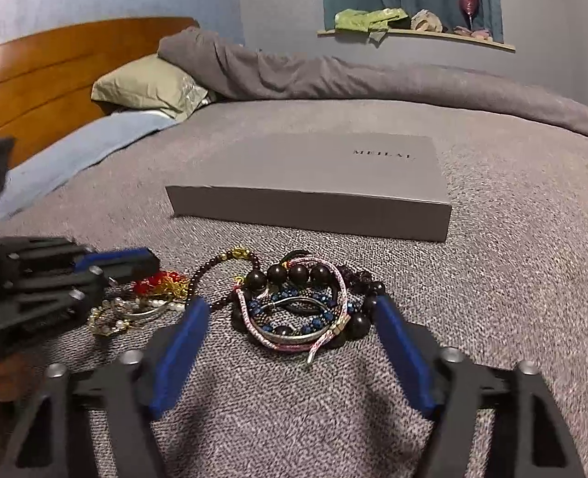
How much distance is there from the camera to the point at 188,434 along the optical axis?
11.2cm

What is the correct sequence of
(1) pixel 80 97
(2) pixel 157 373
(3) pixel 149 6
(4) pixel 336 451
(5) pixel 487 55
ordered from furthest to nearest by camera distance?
(5) pixel 487 55
(3) pixel 149 6
(1) pixel 80 97
(4) pixel 336 451
(2) pixel 157 373

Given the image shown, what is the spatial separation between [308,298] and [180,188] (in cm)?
19.5

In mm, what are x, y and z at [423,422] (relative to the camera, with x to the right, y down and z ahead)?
(62, 88, 104)

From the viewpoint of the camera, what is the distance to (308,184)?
248mm

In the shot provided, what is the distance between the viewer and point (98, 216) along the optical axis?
331 millimetres

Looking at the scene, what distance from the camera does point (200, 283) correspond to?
20.9cm

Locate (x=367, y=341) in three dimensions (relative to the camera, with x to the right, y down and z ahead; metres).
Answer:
(0.042, 0.058, 0.150)

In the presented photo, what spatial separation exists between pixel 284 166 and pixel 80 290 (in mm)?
225

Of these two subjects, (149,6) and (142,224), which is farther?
(149,6)

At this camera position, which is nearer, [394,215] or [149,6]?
[394,215]

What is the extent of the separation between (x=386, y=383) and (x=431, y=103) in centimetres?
82.0

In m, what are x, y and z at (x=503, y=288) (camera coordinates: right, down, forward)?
(0.144, 0.035, 0.154)

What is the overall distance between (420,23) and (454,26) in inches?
22.54

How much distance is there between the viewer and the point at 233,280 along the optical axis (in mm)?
206

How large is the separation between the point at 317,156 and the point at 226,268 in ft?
0.526

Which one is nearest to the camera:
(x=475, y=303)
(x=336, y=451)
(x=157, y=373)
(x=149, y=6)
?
(x=157, y=373)

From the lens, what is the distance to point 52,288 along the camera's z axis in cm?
11.1

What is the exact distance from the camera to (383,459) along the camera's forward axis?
0.310 feet

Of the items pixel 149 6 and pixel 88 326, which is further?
pixel 149 6

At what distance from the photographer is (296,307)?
0.182 meters

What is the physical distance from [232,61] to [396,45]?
1557 millimetres

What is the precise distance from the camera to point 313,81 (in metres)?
0.822
